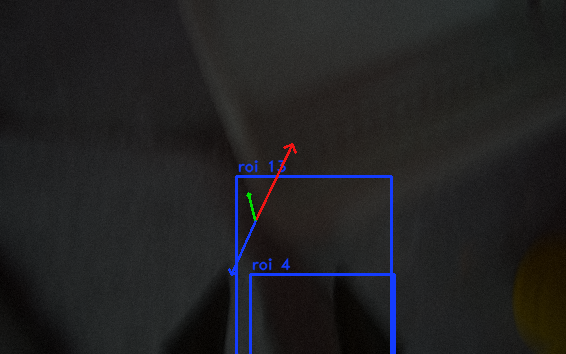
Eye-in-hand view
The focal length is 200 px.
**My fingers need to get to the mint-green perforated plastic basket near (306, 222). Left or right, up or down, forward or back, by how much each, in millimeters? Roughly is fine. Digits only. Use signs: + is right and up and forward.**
(+10, +39, -3)

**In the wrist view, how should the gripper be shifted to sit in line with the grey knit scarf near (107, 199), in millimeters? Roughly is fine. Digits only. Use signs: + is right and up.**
(-127, +8)

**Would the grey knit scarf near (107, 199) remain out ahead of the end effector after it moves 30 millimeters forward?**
yes

